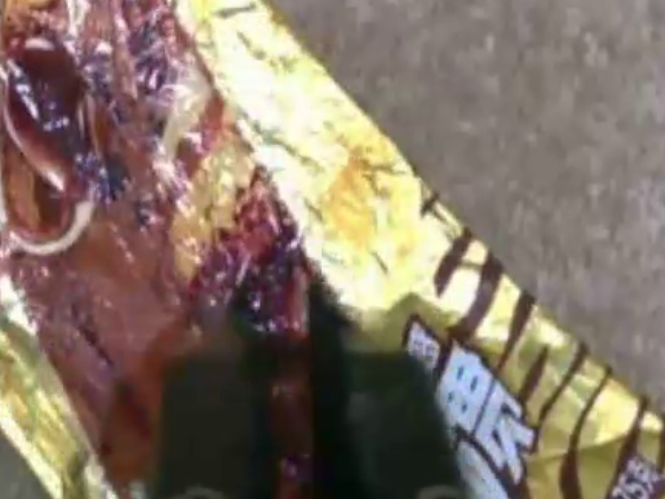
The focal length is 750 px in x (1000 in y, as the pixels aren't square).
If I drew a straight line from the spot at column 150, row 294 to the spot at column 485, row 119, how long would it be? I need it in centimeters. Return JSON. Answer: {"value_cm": 7.1}
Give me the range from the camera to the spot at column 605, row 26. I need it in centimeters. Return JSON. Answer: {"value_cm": 16.0}
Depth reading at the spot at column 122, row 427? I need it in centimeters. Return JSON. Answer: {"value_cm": 11.0}
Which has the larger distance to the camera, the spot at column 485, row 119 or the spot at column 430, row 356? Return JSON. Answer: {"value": "spot at column 485, row 119"}
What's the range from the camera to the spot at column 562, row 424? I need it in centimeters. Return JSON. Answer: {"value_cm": 11.6}
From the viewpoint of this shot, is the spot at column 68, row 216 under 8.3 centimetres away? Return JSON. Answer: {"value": false}
